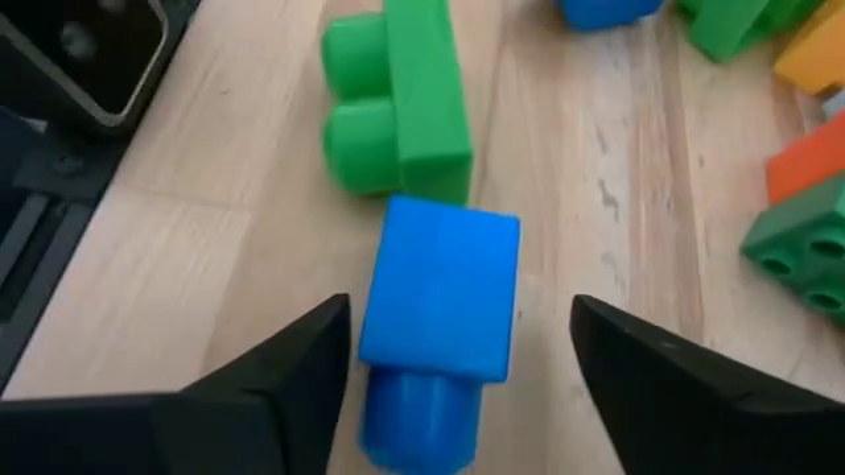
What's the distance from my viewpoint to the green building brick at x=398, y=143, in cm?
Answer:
10.4
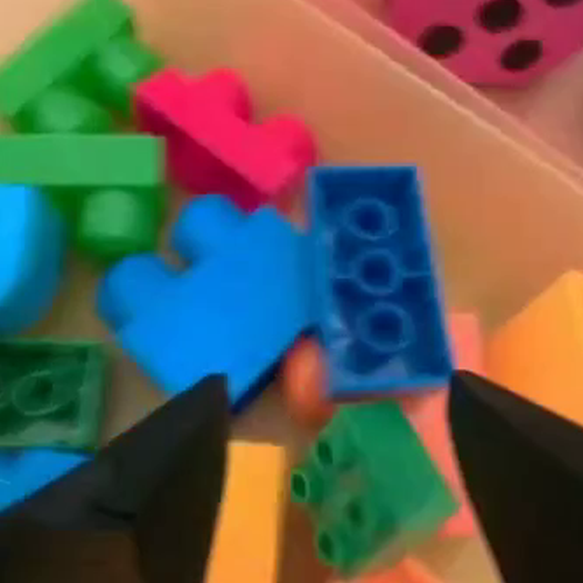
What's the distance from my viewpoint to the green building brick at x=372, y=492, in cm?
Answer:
13.7
